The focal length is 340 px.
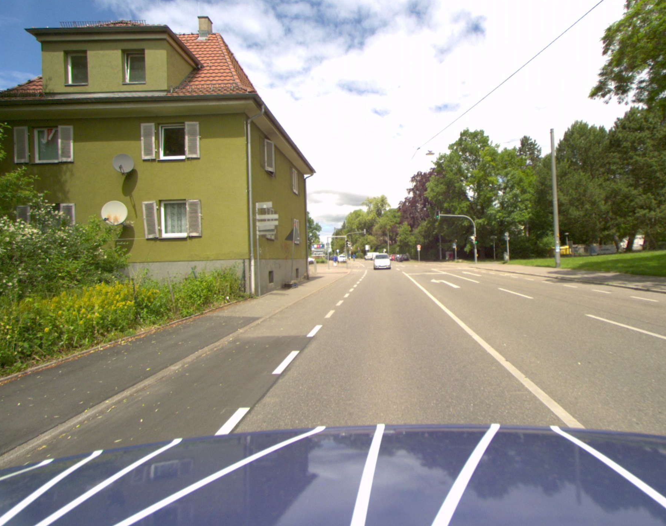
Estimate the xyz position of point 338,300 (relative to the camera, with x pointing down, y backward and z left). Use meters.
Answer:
(1.35, -12.59, -0.31)

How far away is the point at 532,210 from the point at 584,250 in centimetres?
1844

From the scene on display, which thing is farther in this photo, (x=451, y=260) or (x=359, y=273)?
(x=451, y=260)

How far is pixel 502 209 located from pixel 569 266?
22.0 m

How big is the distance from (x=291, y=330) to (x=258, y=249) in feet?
18.4

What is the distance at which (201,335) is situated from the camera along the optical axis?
25.2 ft

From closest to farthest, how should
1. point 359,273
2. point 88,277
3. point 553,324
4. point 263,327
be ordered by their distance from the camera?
point 553,324 < point 263,327 < point 88,277 < point 359,273

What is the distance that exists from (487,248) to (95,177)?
4883 cm

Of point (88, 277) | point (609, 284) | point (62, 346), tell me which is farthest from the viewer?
point (609, 284)

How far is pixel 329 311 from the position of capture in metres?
10.3

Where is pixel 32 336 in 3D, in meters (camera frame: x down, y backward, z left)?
(1.10, -5.87, 4.45)

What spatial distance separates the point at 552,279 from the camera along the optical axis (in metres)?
16.8

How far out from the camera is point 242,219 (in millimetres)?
12327

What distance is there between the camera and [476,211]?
161ft

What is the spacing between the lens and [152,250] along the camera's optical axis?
1284 cm

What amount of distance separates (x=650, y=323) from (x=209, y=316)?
34.6 feet

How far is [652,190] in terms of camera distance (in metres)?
29.2

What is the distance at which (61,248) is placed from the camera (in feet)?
30.3

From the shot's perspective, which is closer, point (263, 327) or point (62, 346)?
point (62, 346)

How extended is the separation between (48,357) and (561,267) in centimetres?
2581

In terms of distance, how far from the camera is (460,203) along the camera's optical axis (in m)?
45.3

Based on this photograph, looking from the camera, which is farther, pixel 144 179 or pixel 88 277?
pixel 144 179

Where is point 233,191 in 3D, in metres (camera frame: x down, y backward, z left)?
(-2.48, -12.38, 3.34)
